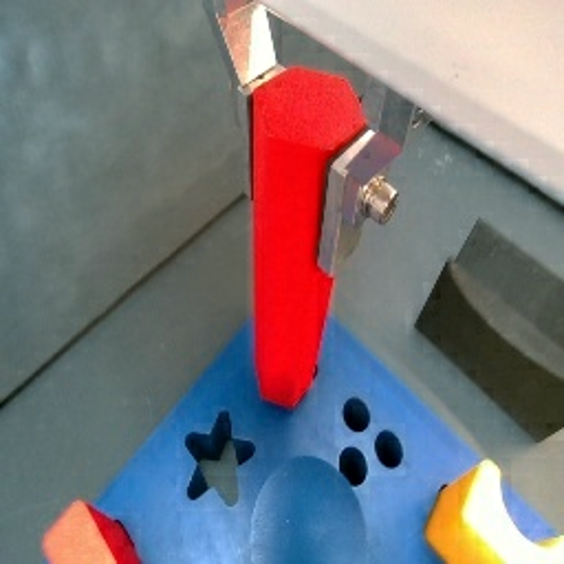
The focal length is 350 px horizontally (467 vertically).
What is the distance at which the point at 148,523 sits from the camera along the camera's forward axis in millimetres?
205

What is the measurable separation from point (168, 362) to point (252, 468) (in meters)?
0.123

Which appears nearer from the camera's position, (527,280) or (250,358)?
(250,358)

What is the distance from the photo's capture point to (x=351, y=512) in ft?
0.392

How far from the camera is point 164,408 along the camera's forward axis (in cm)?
28.7

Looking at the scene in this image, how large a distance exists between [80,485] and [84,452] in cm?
1.9

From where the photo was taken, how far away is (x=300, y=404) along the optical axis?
24.1 centimetres

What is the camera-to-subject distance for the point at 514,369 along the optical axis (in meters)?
0.266

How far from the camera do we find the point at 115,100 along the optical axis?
12.45 inches

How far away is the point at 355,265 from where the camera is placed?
360mm

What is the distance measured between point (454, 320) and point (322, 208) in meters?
0.215

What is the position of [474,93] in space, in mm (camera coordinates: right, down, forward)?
(36, -26, 62)

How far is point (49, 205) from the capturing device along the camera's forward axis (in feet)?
0.961

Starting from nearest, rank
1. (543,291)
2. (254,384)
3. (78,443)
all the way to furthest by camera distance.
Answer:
(254,384) < (78,443) < (543,291)

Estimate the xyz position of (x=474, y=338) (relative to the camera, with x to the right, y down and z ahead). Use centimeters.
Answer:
(16.4, 3.3, 28.1)

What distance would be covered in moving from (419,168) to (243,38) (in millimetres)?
368

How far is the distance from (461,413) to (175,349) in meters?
0.253

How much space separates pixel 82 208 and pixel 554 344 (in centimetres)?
43.9

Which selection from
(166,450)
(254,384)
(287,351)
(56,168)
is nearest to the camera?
(287,351)

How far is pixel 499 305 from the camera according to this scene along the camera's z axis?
1.092ft

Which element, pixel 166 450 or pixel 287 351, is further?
pixel 166 450

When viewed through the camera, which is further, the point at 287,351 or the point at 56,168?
the point at 56,168

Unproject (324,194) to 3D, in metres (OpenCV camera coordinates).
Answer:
(0.017, -0.024, 0.122)
